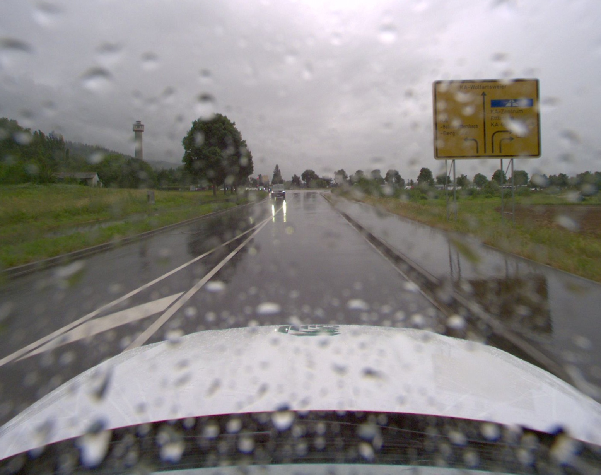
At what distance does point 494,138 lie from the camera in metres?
12.4

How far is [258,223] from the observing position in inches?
612

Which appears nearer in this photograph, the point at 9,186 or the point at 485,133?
the point at 485,133

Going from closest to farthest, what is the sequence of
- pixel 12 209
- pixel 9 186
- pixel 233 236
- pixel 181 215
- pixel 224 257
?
pixel 224 257
pixel 233 236
pixel 12 209
pixel 181 215
pixel 9 186

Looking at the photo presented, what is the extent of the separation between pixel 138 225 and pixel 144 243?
0.96m

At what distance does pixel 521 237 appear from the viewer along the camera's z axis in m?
8.39

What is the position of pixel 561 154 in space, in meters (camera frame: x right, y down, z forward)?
(8.59, -2.71, 11.99)

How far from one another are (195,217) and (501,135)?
47.3ft

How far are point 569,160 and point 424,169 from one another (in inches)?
177

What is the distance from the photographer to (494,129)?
12351 millimetres

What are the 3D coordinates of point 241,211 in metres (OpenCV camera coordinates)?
(-5.09, -2.38, 32.61)

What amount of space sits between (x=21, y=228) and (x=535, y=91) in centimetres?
1883

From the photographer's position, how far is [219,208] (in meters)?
24.6

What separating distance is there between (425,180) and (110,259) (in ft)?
35.3

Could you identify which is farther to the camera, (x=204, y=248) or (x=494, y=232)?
(x=204, y=248)

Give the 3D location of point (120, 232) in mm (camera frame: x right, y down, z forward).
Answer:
(-6166, -221, 12969)

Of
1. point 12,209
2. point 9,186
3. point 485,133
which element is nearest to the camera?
point 485,133

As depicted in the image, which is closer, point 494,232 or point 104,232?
point 494,232

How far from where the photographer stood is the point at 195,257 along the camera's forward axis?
27.5 feet

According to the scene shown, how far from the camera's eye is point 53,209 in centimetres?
1836

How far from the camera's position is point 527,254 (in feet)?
22.0

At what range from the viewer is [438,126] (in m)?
12.5

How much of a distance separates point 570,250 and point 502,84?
774cm
